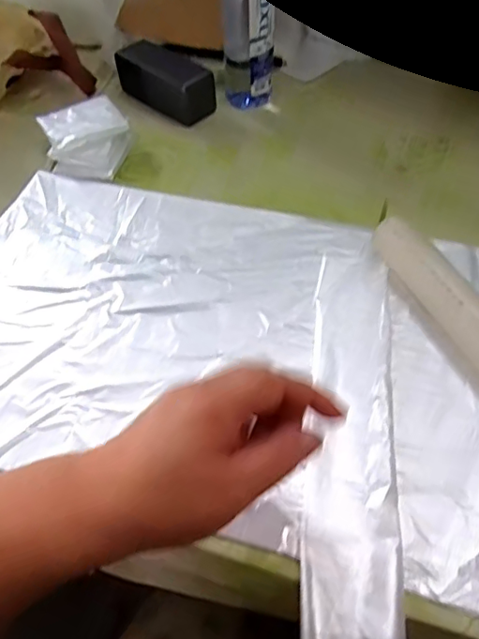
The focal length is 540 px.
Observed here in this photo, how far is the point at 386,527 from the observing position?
0.347 m

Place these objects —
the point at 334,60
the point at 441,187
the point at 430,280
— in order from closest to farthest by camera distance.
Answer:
1. the point at 430,280
2. the point at 441,187
3. the point at 334,60

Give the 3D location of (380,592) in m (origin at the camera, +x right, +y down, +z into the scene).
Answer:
(0.084, 0.163, 0.322)

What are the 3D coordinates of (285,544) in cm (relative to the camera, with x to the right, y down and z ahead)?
(3.0, 14.6, 35.1)

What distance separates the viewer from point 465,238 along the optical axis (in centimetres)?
50.8

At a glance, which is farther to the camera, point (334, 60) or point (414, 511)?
point (334, 60)

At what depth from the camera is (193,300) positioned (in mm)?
480

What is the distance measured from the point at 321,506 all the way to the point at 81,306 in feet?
0.892

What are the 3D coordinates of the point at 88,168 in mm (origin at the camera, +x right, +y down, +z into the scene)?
(-166, -166, 590)

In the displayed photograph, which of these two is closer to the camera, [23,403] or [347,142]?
[23,403]

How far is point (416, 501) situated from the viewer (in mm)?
359

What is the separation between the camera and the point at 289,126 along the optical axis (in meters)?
0.637

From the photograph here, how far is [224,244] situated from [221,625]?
330mm

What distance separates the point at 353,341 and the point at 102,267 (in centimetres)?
24.8

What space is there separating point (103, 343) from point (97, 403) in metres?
0.056

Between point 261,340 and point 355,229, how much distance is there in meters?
0.159

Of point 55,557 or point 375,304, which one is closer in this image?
point 55,557

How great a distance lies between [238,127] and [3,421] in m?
0.424

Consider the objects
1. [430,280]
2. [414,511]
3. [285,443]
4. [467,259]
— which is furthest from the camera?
[467,259]

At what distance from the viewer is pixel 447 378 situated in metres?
0.413

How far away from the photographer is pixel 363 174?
22.54 inches

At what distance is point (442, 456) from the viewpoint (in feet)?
1.234

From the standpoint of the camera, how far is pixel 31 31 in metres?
0.706
